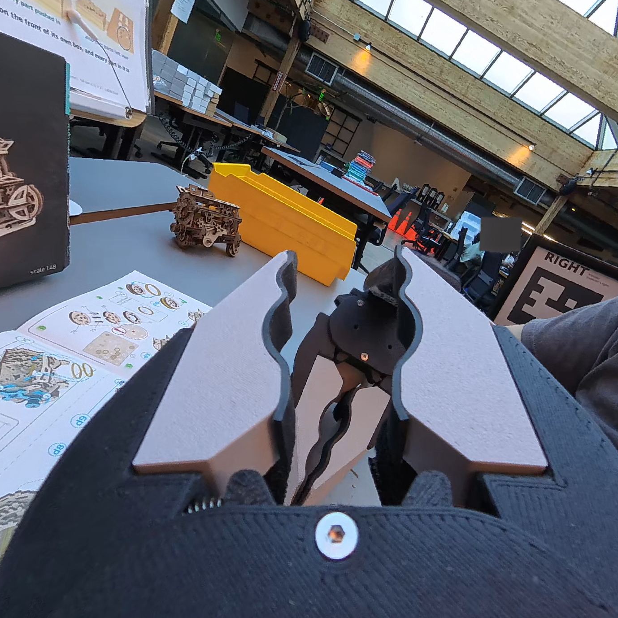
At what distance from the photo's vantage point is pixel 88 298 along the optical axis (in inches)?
13.36

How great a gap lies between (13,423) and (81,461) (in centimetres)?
19.7

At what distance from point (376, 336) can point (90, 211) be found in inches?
16.67

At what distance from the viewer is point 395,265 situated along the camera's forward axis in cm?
12.3

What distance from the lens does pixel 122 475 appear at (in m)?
0.068

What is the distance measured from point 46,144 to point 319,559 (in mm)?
348

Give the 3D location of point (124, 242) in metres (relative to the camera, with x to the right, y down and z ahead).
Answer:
(-0.219, -0.085, 0.465)

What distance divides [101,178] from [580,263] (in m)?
0.978

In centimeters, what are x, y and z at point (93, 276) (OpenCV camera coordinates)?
(-20.5, -3.5, 37.8)

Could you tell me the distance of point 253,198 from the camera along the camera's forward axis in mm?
625

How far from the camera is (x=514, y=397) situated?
0.234 feet

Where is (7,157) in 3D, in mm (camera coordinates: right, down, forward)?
(-203, -106, 268)

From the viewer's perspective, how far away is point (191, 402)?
0.259 feet

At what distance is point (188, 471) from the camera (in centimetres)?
6.8

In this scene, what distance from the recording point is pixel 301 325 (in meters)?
0.494

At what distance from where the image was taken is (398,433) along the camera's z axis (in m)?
0.074
